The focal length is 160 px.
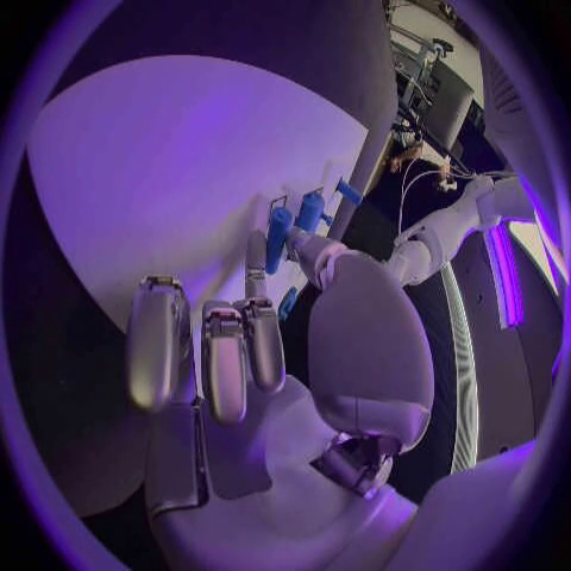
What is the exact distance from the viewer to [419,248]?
11.48 inches

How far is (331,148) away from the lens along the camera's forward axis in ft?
0.515

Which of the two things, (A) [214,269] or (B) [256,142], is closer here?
(B) [256,142]

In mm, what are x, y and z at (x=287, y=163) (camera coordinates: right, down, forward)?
(5, -79, 116)

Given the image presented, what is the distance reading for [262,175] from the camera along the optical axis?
0.103m

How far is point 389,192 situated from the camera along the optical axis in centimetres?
199.8

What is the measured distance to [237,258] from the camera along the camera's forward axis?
0.436 ft

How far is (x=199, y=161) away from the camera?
0.206 ft

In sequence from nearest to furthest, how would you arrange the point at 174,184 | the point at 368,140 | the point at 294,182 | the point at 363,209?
1. the point at 174,184
2. the point at 294,182
3. the point at 368,140
4. the point at 363,209

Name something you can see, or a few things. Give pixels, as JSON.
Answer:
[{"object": "blue peg", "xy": [276, 234]}]

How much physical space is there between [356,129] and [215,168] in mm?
232

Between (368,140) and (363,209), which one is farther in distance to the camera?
(363,209)

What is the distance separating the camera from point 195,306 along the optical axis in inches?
4.58

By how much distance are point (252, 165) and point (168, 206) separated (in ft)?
0.184

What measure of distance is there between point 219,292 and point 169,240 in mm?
68

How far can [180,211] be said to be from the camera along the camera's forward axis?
0.226 ft

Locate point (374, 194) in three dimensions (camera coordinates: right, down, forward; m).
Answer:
(1.464, -1.139, 2.117)

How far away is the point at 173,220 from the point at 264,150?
0.067 metres
